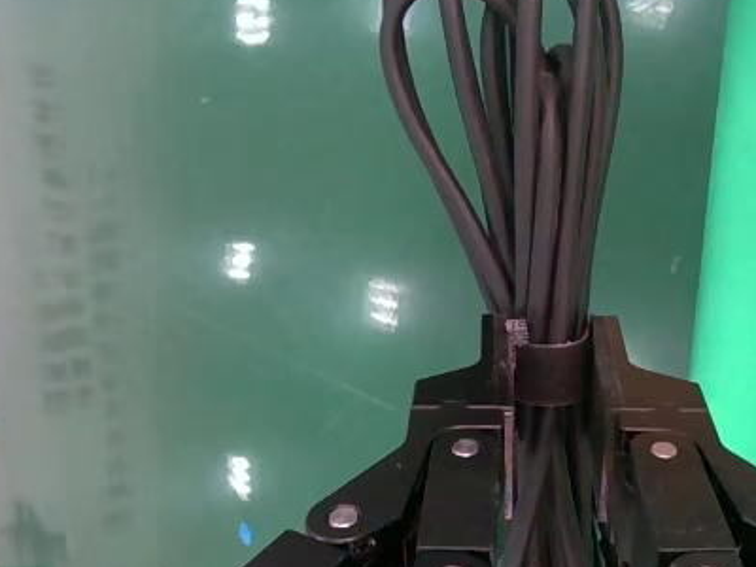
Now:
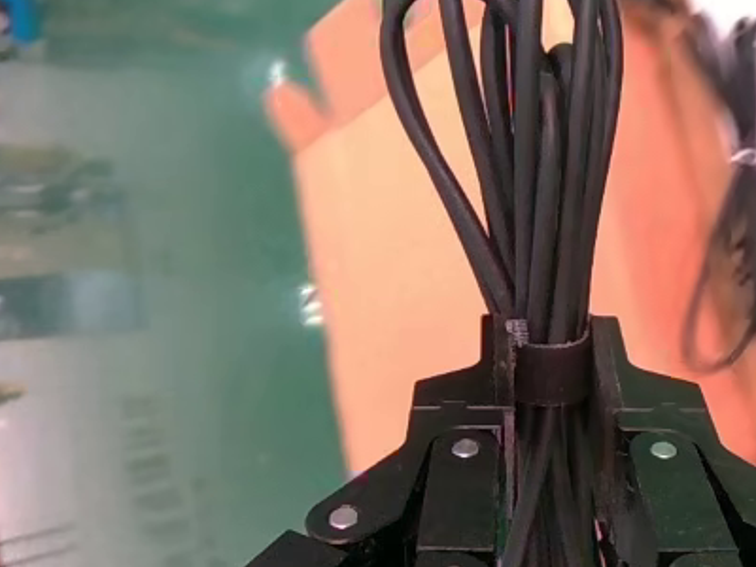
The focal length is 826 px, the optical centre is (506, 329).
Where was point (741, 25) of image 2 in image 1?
out of view
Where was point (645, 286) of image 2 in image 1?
out of view
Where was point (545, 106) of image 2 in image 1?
moved
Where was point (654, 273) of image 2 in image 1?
out of view
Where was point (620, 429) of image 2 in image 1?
on the gripper
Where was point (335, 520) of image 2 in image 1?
on the gripper
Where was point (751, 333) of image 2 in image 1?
out of view
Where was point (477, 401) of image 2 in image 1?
on the gripper
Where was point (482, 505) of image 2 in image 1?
on the gripper
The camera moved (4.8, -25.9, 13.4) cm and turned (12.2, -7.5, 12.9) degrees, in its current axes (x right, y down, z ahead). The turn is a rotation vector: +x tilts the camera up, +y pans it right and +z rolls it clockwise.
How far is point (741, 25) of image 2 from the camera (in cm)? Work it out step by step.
Match in image 1: out of view, so can't triangulate
Depth by eye ≈ 30.9 cm
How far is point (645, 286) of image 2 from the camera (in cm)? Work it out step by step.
Match in image 1: out of view, so can't triangulate
Depth by eye ≈ 32.3 cm
